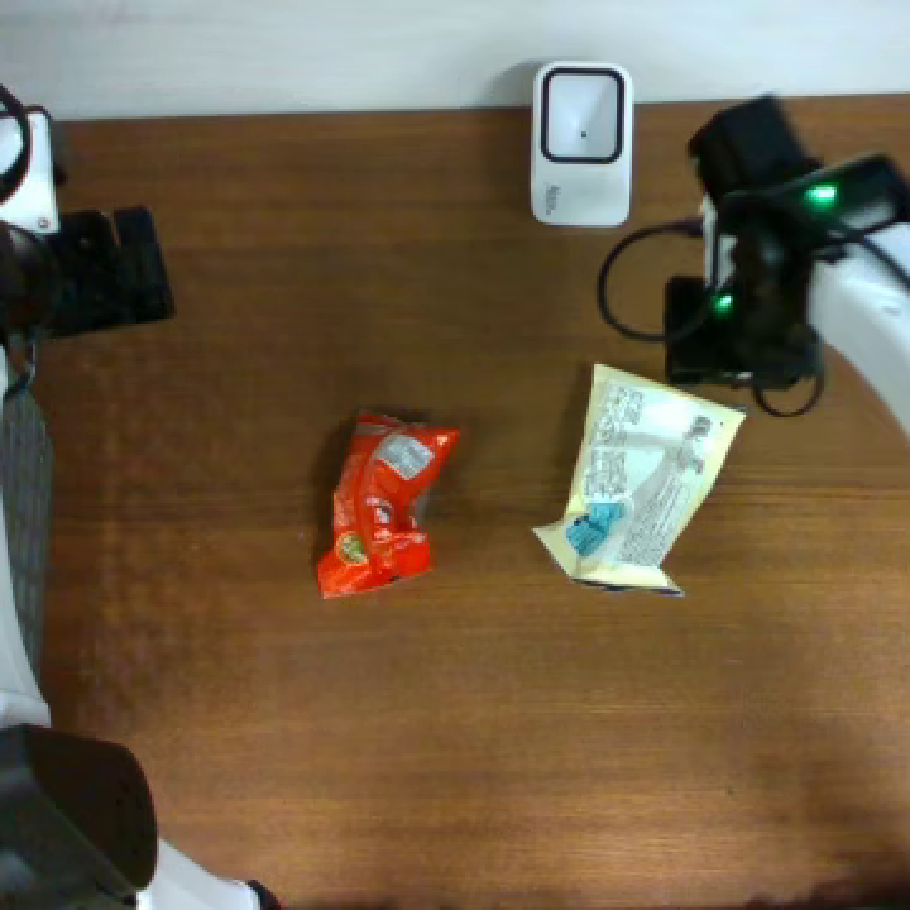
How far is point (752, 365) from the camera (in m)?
0.74
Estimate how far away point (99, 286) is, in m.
0.66
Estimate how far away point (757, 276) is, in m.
0.60
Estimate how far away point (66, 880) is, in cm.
45.5
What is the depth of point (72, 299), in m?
0.65
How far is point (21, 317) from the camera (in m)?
0.59
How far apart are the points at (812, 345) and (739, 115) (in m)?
0.17
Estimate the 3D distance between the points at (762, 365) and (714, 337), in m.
0.04
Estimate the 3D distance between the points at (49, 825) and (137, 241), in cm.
37.7
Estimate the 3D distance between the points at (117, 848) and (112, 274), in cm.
33.8
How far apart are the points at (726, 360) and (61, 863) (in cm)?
46.8
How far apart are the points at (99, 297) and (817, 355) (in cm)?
44.0
